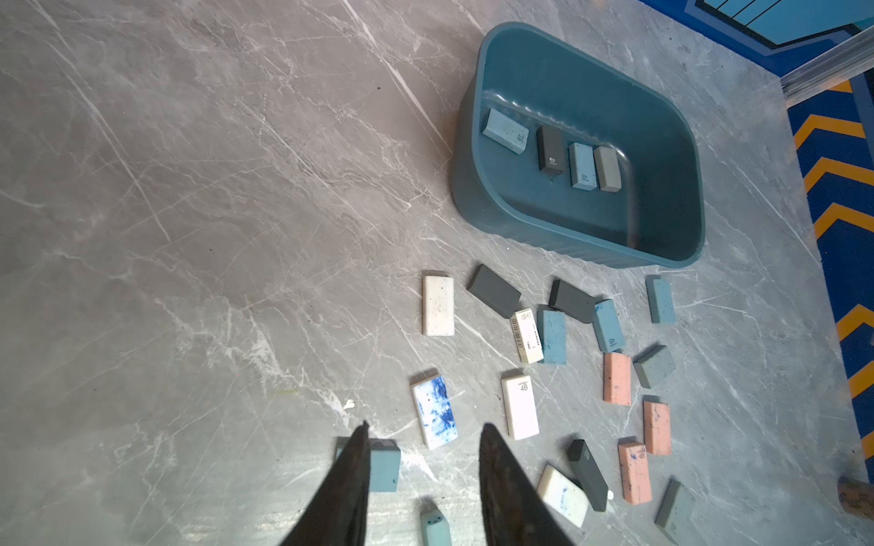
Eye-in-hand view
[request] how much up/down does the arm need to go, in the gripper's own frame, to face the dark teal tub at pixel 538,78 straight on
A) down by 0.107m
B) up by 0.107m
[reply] B) up by 0.107m
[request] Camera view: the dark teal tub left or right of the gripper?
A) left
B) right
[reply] B) right
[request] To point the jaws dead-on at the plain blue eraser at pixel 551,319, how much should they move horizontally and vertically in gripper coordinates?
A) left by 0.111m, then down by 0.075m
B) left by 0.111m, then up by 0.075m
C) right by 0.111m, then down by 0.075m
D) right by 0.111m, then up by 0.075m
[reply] C) right by 0.111m, then down by 0.075m
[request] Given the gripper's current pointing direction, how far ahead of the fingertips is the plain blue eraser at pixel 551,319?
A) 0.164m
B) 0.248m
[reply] A) 0.164m
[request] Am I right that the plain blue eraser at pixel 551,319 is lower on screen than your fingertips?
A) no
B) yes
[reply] A) no
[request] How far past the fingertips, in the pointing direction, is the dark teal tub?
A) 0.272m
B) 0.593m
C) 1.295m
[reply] A) 0.272m
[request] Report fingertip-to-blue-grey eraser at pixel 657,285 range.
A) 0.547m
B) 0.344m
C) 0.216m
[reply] B) 0.344m
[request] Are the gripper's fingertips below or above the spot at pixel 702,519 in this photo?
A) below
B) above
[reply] B) above
